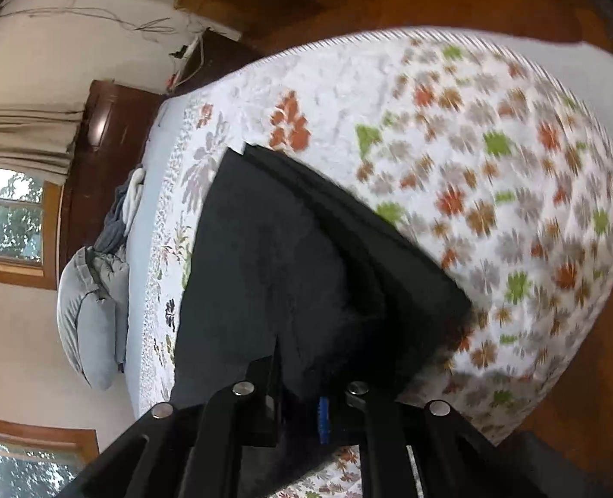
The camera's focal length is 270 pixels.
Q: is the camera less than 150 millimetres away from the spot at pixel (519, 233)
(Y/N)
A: Y
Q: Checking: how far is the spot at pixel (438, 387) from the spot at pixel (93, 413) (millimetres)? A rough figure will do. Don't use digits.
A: Two thousand four hundred forty-seven millimetres
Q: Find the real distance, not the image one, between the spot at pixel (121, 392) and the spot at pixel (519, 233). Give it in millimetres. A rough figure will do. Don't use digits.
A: Two thousand six hundred ten millimetres
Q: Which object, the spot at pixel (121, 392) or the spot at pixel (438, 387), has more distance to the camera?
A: The spot at pixel (121, 392)
